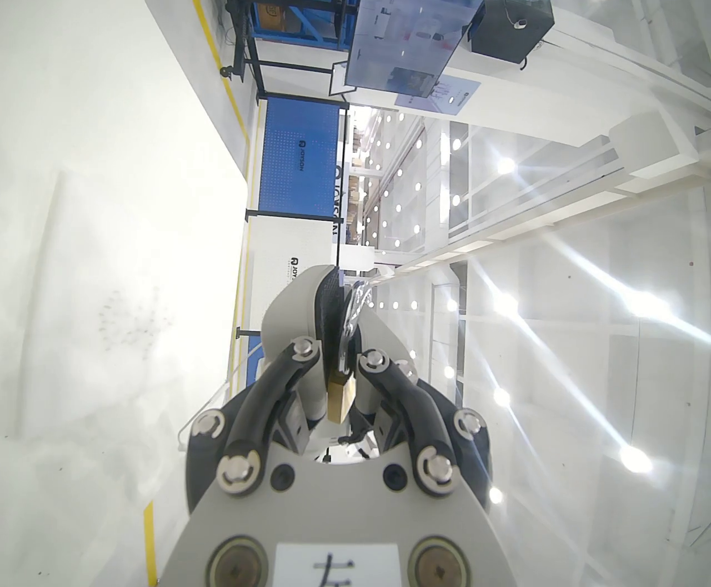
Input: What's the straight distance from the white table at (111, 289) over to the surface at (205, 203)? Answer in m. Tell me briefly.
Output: Roughly 0.24 m.
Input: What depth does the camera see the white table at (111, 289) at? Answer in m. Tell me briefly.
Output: Close to 0.25 m.
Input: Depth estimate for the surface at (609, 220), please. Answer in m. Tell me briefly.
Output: 5.54 m or so.
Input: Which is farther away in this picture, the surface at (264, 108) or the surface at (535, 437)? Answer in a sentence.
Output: The surface at (535, 437) lies farther out.
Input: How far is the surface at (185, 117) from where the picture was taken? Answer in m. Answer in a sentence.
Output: I'd estimate 0.34 m.
